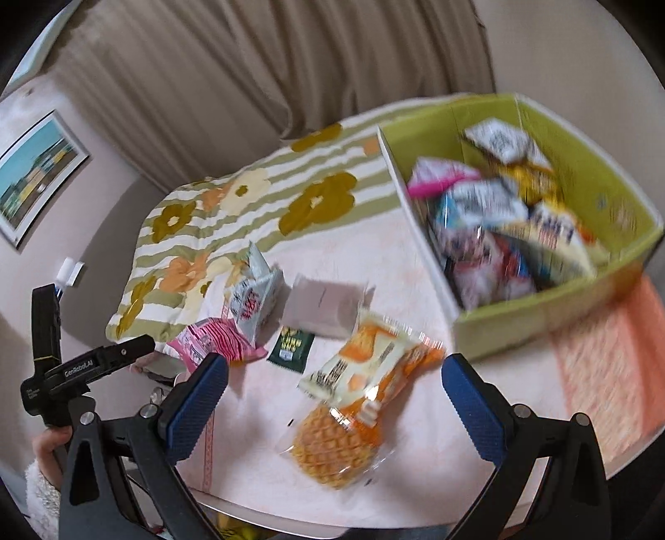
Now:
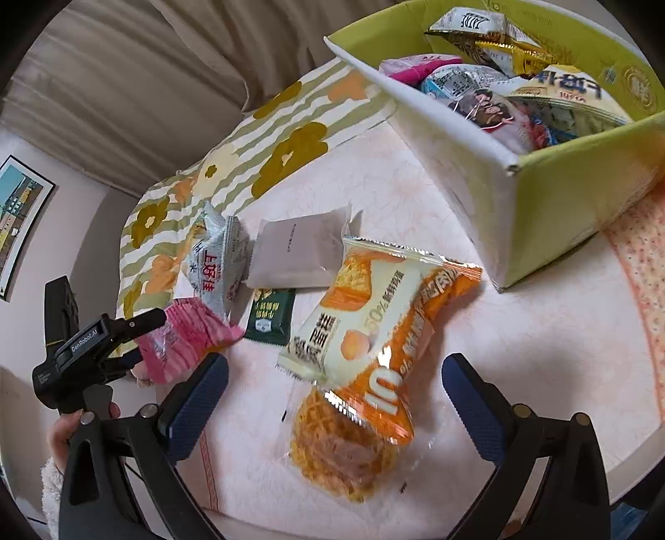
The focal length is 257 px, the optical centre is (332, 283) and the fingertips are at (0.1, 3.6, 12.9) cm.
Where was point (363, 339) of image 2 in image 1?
[363, 380]
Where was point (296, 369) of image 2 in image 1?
[312, 391]
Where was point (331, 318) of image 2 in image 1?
[345, 364]
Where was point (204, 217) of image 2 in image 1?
[248, 255]
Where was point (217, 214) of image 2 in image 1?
[259, 255]
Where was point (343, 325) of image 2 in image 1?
[351, 369]
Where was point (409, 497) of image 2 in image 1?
[371, 490]
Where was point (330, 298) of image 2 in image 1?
[346, 351]
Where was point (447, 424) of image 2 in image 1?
[403, 444]
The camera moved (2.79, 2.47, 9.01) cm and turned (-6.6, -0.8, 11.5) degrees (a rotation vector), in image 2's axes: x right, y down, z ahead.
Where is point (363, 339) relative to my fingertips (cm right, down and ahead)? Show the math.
In image 1: (363, 380)
Lens distortion: too large to triangulate
Depth ≈ 13.8 cm
Right of the camera = (x − centre x) × depth / focal length = (363 − 332) × 13.8 / 257 = 1.7 cm
Down from the camera = (y − centre y) × depth / focal length = (339 − 283) × 13.8 / 257 = 3.0 cm
Offset = (right, down, depth) − fingertips = (1.7, 3.0, 13.8) − (0.1, 3.6, 12.9) = (1.6, -0.6, 0.9) cm
Between the fingers? maybe
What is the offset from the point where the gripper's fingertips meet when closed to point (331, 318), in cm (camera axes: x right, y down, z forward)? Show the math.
In image 1: (345, 364)
Lens distortion: small
Without the rotation = (345, 364) rotated by (6.6, 0.8, -11.5) degrees = (361, 328)
Disparity in x = 361 − 331 = 30 px
Pixels from centre = 361 − 332 = 29 px
Depth = (focal length × move right − pixels from centre × move ahead) / disparity = (257 × 2.79 − 29 × 9.01) / 30 = (717.03 − 261.29) / 30 = 455.74 / 30 = 15.2 cm
Right of the camera = (x − centre x) × depth / focal length = (331 − 332) × 15.2 / 257 = -0.1 cm
Down from the camera = (y − centre y) × depth / focal length = (318 − 283) × 15.2 / 257 = 2.1 cm
Offset = (right, down, depth) − fingertips = (-0.1, 2.1, 15.2) − (0.1, 3.6, 12.9) = (-0.2, -1.5, 2.3) cm
Between the fingers? no
